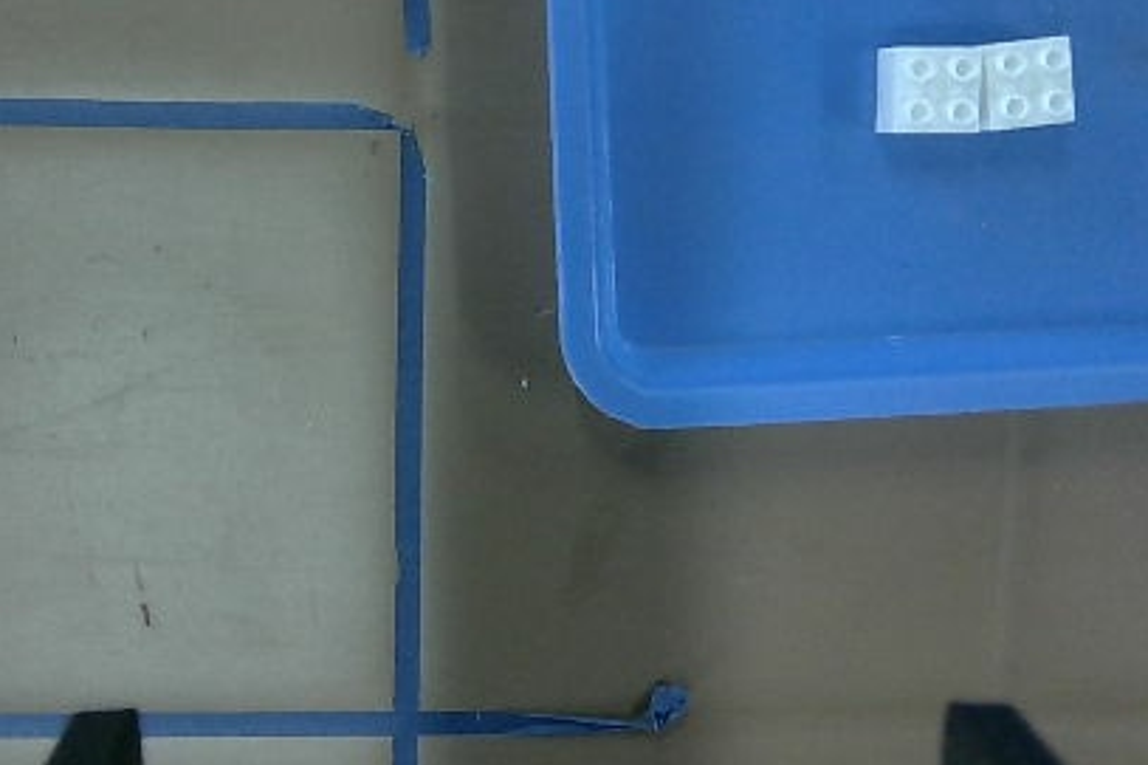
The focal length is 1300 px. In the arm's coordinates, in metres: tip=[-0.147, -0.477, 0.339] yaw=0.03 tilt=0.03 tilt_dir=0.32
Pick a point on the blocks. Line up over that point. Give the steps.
Blocks: at (977, 88)
Going straight down, the gripper lands at: (450, 312)
Gap right in the picture ~ 0.195 m
Gap up in the picture ~ 0.084 m
Picture right, in the arm's axes = (cos(yaw), sin(yaw)) = (cos(0.03), sin(0.03)) = (1.000, 0.030)
Picture up, in the arm's axes = (-sin(yaw), cos(yaw)) = (-0.030, 1.000)
Move = gap right * picture right + gap up * picture up = 0.195 * (1.000, 0.030) + 0.084 * (-0.030, 1.000) = (0.192, 0.090) m
New position = tip + move = (-0.147, -0.477) + (0.192, 0.090) = (0.045, -0.387) m
Length of the move = sqrt(0.192**2 + 0.090**2) = 0.212 m
Lined up already (within 0.02 m)? 0.212 >= 0.02, so no
